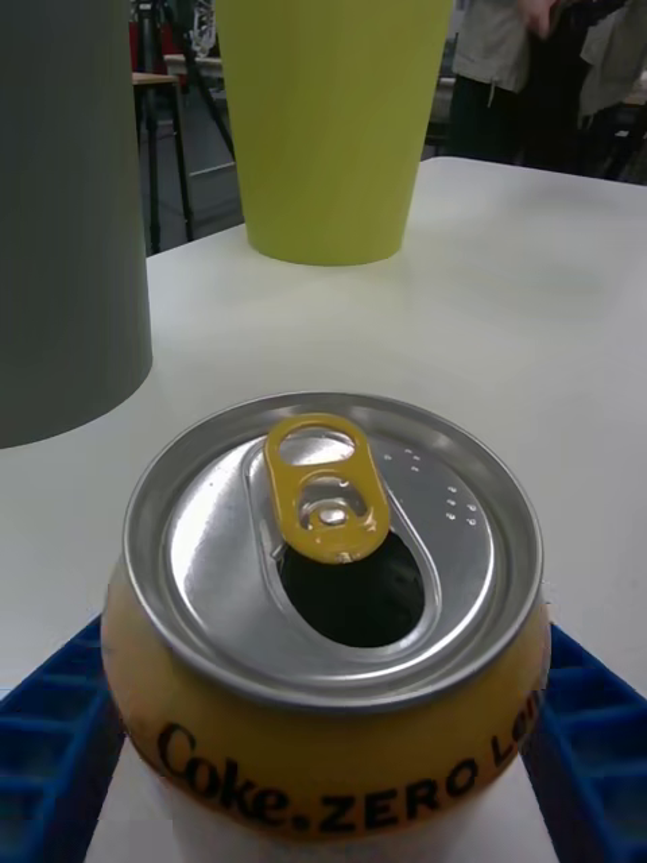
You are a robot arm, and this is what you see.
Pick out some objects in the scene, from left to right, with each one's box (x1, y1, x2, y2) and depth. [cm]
1. gray cup: [0, 0, 152, 448]; 26.2 cm
2. yellow-green cup: [216, 0, 452, 264]; 39.6 cm

